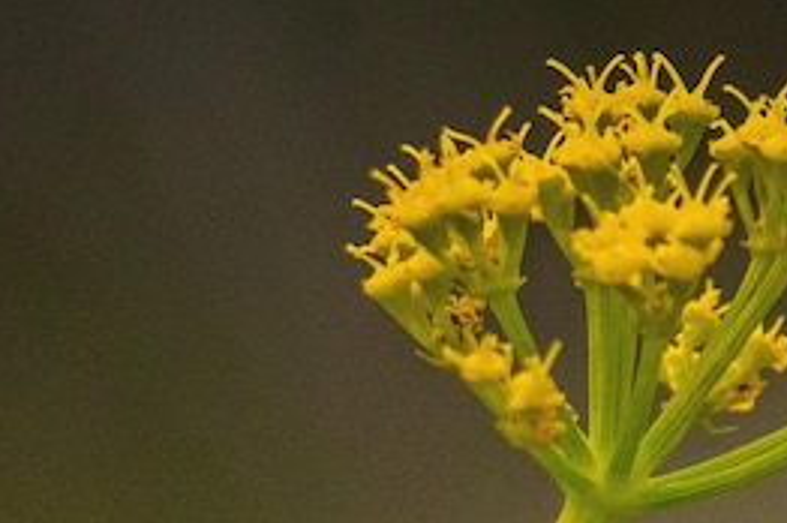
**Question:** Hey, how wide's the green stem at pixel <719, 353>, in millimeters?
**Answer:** Best guess: 1 mm.

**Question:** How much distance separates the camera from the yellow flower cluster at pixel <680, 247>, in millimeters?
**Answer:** It's roughly 107 mm from the lens.

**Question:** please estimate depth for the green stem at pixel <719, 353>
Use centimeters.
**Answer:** Around 11.0 cm.

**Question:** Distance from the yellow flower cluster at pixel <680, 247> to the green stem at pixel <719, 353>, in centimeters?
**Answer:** Estimated: 0.5 cm.

